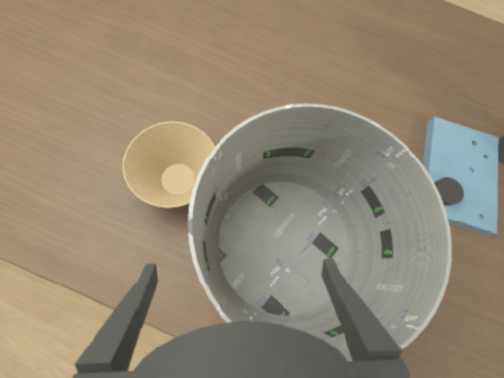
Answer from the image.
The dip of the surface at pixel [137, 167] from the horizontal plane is 61°.
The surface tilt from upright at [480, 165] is 90°.
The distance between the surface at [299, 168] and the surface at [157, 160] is 15.8 centimetres.
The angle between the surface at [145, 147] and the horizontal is 61°.
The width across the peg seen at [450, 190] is 3.3 centimetres.
